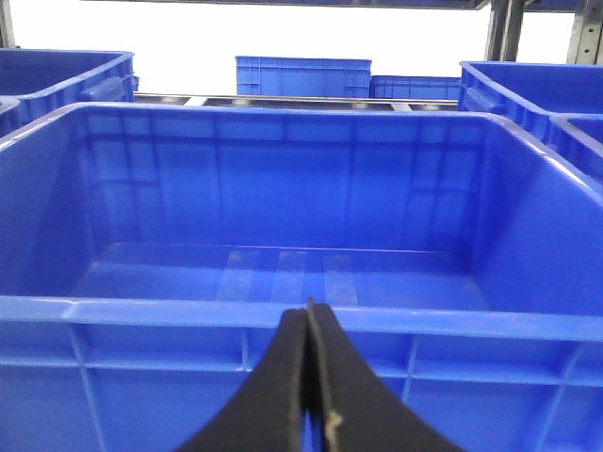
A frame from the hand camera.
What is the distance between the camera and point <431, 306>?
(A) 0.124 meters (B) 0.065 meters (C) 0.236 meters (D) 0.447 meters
D
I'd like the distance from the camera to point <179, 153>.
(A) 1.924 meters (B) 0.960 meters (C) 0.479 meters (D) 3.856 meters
C
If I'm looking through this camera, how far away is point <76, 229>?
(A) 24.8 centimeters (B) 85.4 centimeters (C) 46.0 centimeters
C
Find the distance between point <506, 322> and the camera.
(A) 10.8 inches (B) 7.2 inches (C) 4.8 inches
B
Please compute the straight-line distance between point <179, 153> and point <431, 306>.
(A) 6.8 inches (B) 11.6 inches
B
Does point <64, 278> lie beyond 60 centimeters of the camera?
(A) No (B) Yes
A
